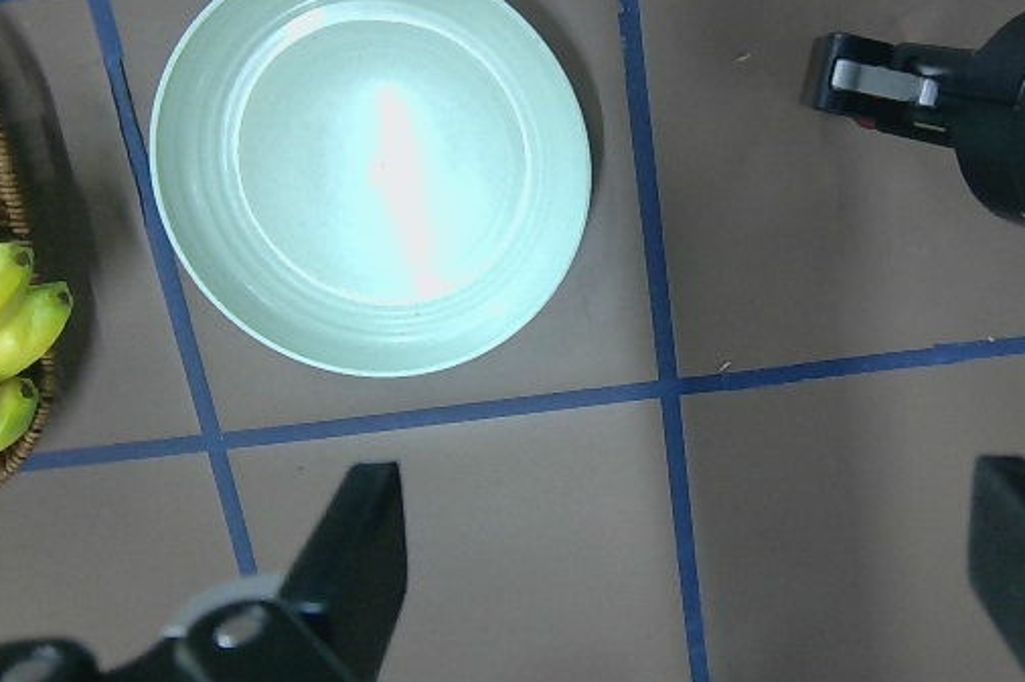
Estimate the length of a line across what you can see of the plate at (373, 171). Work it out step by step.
Physical size ≈ 19.7 cm
Edges: (150, 161), (588, 161)
Apparent size = 588 - 150 = 438 px
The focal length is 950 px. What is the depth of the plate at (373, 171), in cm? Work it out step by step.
Distance from the camera = focal length · physical size / apparent size = 950 · 19.7 / 438 = 42.7 cm
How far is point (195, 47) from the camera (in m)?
0.412
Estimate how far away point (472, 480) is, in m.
0.504
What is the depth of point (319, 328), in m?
0.460
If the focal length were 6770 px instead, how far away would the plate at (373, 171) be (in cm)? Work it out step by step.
Distance from the camera = focal length · physical size / apparent size = 6770 · 19.7 / 438 = 304.5 cm
